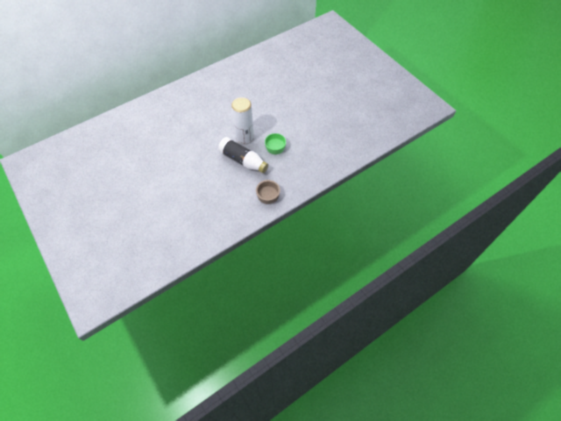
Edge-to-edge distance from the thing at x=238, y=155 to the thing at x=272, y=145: 3.8 centimetres
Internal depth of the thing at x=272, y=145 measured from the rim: 2.1 centimetres
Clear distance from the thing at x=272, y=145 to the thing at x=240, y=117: 3.9 centimetres
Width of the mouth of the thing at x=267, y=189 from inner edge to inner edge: 5.5 centimetres
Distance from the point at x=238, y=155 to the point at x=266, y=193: 12.9 centimetres
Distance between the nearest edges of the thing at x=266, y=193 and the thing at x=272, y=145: 10.1 centimetres
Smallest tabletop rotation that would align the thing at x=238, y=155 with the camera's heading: 55 deg
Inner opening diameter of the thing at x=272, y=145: 5.7 centimetres
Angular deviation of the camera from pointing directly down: 31 deg
